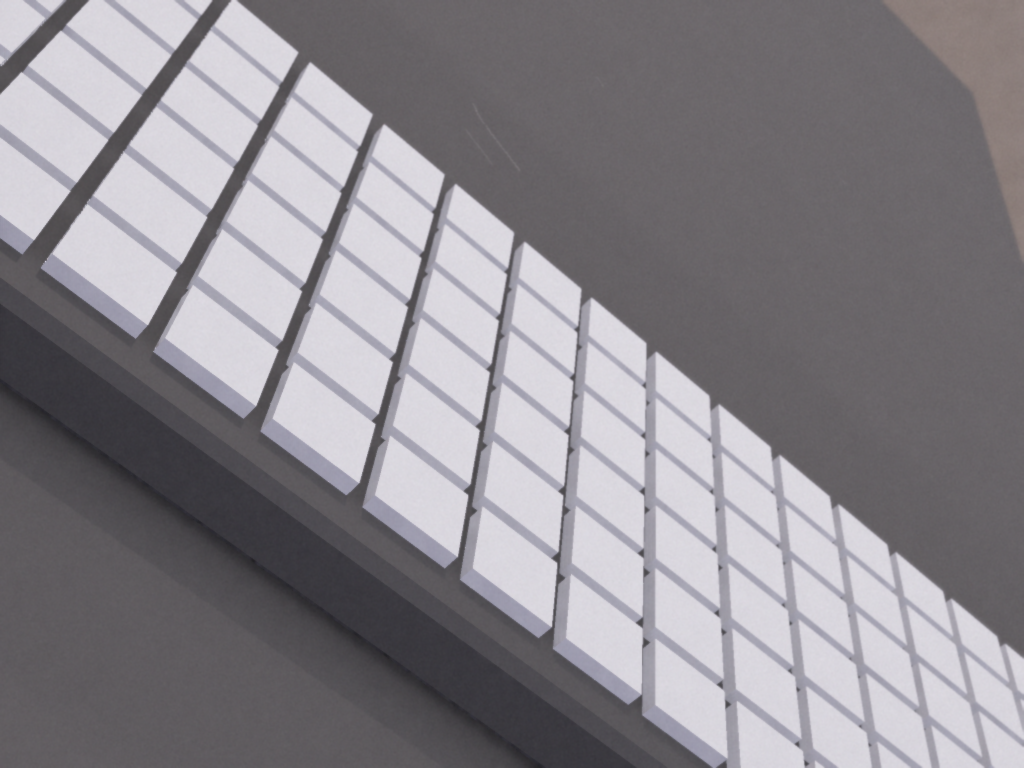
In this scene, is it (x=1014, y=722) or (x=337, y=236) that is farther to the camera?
(x=1014, y=722)

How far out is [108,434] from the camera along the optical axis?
8.87 inches

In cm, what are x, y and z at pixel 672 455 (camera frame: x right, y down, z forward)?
(3.2, 1.4, 32.2)

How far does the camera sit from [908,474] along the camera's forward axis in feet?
1.55

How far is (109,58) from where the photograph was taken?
268 millimetres

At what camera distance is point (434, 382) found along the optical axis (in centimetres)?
27.3

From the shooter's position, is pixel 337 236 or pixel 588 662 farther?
pixel 337 236

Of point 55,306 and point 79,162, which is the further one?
point 79,162

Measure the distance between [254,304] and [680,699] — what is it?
0.09 metres

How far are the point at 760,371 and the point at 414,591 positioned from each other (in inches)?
8.78

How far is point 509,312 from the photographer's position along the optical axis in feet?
1.03

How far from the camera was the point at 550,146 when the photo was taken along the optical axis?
44.1 centimetres

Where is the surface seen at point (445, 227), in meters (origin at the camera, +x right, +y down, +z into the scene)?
(-0.013, -0.030, 0.316)

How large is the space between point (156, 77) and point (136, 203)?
45 mm

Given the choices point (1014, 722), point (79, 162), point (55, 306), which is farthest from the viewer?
point (1014, 722)

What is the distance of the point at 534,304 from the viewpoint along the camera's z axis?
0.32 metres

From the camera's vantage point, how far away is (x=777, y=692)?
0.942 ft

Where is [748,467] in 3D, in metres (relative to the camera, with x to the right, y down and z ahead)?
(0.050, 0.018, 0.345)

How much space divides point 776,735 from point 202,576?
0.11m

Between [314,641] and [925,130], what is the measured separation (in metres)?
0.69

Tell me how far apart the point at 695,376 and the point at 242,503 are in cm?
19.6

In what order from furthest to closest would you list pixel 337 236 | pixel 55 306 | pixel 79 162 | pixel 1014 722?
pixel 1014 722 → pixel 337 236 → pixel 79 162 → pixel 55 306

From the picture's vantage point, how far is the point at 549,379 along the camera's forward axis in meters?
0.30
